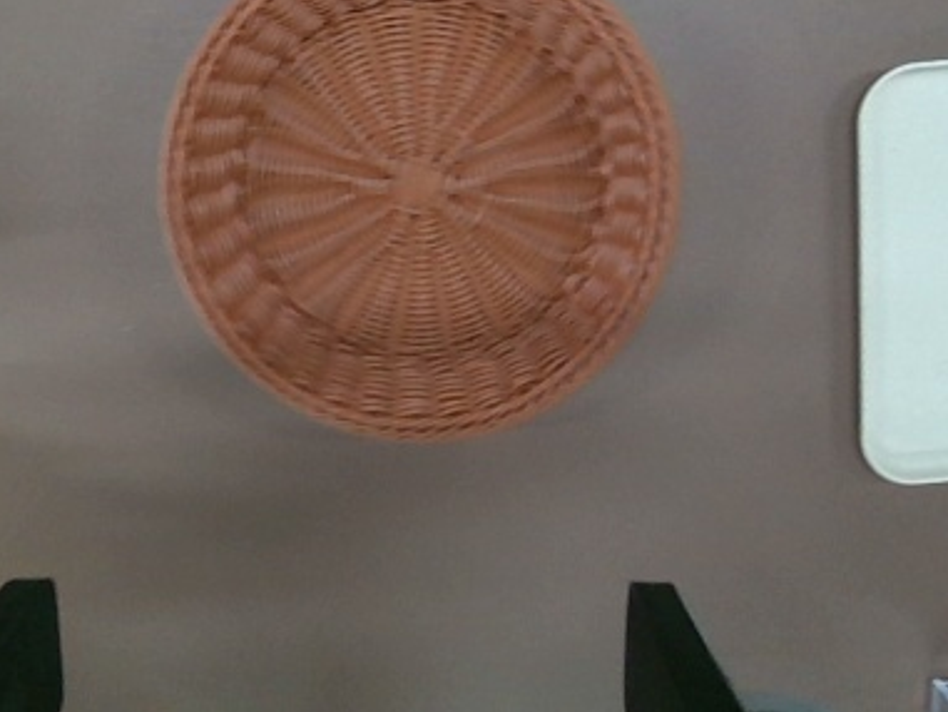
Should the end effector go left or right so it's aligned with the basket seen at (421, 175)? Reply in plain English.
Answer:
To reach the basket seen at (421, 175), the hand has to go right.
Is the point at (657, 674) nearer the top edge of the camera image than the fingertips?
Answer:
No.
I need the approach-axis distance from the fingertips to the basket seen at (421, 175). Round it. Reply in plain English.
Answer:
The gripper's remaining advance to be level with the basket seen at (421, 175) is 43 cm.
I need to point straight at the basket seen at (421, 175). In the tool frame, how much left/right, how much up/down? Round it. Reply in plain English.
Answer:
To line the gripper up with the basket seen at (421, 175) in its own frame, it should move 1 cm to the right and 5 cm up.
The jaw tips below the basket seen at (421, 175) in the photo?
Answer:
Yes.
